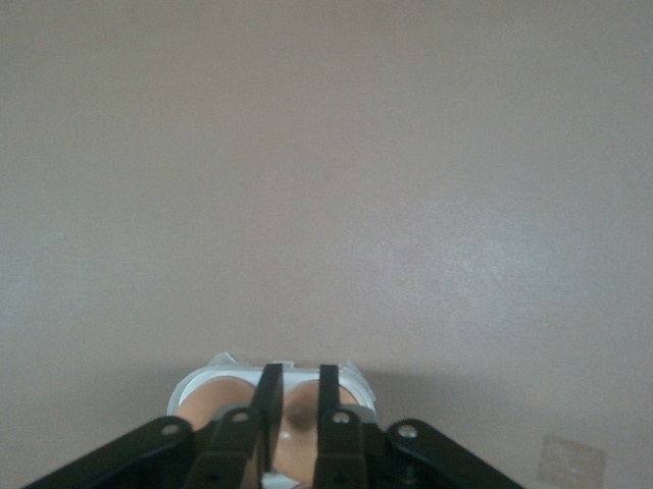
camera-to-spot at (16,222) distance:
10.6 inches
distance camera to the orange-brown egg near (297,428):
5.5 inches
Euclidean the orange-brown egg near (297,428)–the spot at (460,314):
4.6 inches
depth of the spot at (223,286):
9.4 inches
depth reading for the spot at (219,378):
7.2 inches
the spot at (460,314) camera range:
8.6 inches
est. distance the spot at (219,378) to the spot at (16,222):
7.9 inches
camera-to-spot at (328,56) distance:
10.3 inches
